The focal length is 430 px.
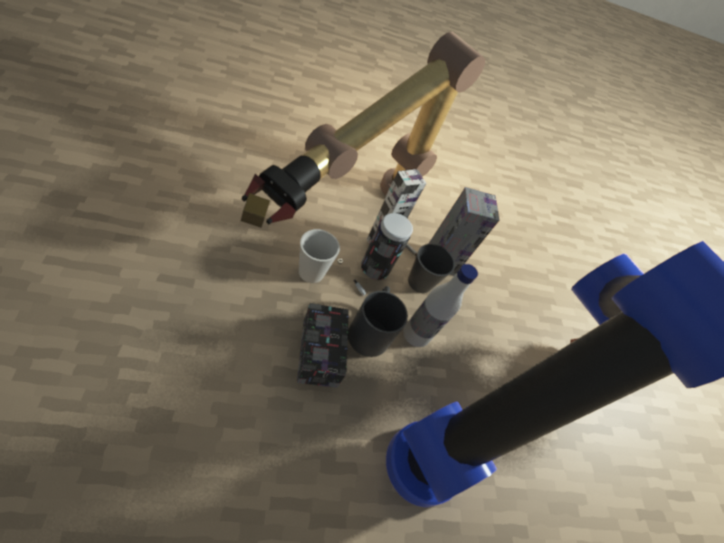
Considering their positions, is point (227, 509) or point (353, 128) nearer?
point (227, 509)

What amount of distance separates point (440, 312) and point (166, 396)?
18.61 inches

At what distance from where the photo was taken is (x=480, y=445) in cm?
56.9

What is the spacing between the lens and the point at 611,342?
17.61 inches

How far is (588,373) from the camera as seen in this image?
1.516 ft

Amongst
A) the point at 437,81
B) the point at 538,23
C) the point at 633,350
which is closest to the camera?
the point at 633,350

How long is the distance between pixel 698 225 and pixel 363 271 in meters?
1.243

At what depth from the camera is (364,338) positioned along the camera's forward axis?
779 mm

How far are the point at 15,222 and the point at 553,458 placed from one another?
3.557 ft

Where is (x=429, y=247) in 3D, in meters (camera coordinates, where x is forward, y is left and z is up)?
(0.920, -0.144, 0.051)

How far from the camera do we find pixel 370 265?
2.944 feet

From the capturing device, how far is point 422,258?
94.1 cm

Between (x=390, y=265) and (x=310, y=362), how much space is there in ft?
0.918

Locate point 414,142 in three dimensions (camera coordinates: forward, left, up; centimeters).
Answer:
(96.9, -11.7, 29.1)

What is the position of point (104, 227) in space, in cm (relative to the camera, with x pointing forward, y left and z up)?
(82.2, 49.3, 8.4)

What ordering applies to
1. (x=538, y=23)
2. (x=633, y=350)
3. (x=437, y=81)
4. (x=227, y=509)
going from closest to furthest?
(x=633, y=350) < (x=227, y=509) < (x=437, y=81) < (x=538, y=23)

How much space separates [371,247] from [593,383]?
501 mm

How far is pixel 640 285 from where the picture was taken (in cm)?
41.3

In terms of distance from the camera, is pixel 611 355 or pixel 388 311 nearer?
pixel 611 355

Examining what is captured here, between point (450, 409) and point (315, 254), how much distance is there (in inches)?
16.43

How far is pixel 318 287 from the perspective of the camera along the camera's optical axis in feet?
2.889

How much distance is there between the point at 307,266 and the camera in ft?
2.725

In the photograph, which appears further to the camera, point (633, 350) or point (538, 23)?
point (538, 23)
